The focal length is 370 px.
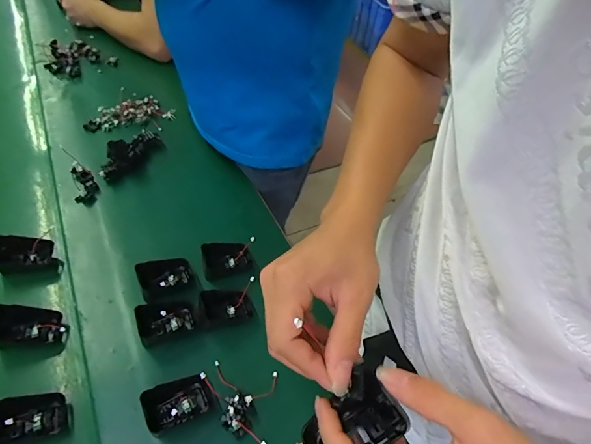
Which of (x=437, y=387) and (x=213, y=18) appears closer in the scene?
(x=437, y=387)

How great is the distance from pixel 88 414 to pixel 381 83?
0.45 metres

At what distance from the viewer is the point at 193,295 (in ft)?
1.55

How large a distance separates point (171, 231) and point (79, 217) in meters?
0.14

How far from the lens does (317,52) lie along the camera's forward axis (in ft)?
1.77

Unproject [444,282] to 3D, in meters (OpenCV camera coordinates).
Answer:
(0.110, 0.044, 0.271)

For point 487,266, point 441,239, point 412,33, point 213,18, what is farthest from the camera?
point 213,18

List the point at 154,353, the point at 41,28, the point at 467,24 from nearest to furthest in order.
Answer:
the point at 467,24 < the point at 154,353 < the point at 41,28

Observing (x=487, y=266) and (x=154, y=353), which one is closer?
(x=487, y=266)

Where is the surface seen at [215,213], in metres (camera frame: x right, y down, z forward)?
(-0.132, -0.014, 0.606)

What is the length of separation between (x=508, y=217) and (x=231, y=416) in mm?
328

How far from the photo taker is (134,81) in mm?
773

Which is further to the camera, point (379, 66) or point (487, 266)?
point (379, 66)

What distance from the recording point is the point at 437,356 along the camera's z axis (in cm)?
28.5

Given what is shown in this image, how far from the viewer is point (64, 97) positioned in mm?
729

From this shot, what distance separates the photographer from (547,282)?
0.21 meters

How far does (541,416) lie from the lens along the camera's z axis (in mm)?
247

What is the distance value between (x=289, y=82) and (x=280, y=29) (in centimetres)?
7.2

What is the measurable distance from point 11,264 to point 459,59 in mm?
539

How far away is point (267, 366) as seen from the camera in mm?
437

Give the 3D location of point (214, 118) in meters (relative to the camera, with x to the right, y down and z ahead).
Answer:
(-0.133, -0.169, 0.607)

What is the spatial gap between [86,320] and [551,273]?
0.47 metres

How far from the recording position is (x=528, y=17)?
0.583 ft
